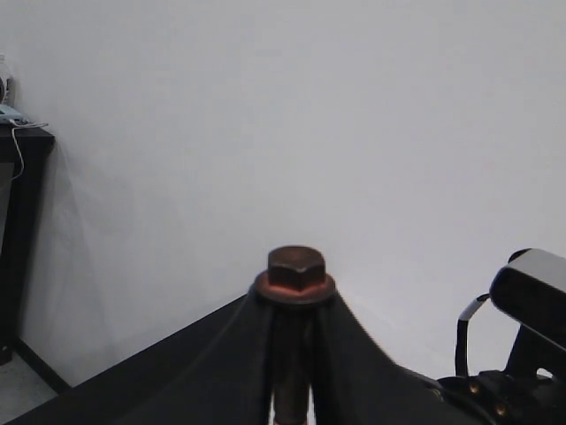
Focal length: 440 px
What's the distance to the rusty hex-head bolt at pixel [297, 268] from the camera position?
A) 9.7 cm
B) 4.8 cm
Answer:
A
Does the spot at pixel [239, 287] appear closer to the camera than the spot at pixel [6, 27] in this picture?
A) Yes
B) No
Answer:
A
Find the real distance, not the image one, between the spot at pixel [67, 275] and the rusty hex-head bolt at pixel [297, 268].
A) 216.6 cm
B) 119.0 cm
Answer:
B
